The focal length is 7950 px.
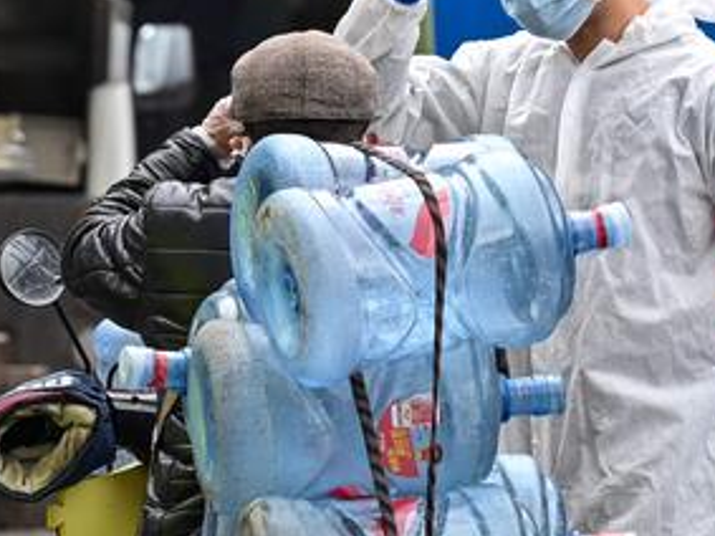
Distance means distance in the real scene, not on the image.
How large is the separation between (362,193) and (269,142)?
31 centimetres

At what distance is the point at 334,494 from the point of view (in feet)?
35.2

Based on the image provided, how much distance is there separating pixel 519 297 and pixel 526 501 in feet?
1.00

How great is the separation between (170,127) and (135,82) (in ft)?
13.2

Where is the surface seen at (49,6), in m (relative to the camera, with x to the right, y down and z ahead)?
(-1.08, -0.92, 27.98)

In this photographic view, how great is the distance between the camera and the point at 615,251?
13051mm

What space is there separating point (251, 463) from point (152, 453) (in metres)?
1.79

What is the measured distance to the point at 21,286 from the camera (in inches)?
497

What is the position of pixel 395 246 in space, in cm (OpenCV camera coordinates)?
(5, -3, 1060)

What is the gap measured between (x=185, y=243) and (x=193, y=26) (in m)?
24.1

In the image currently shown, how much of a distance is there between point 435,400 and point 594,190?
252cm

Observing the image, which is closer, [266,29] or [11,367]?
[11,367]

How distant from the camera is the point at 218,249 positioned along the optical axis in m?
12.4

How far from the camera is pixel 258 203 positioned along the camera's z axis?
10.9m

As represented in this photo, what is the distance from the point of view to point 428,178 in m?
10.7

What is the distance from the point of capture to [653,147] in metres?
13.1

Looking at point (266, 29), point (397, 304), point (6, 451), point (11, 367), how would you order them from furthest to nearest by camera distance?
point (266, 29)
point (11, 367)
point (6, 451)
point (397, 304)

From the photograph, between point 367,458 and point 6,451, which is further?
point 6,451

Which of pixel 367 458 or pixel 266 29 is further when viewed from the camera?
pixel 266 29

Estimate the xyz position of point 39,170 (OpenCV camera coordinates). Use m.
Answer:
(-1.09, -0.33, 27.18)

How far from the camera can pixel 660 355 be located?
42.7ft

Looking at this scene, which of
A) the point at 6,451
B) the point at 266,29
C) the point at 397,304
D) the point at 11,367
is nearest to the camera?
the point at 397,304

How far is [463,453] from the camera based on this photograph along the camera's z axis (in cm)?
1080
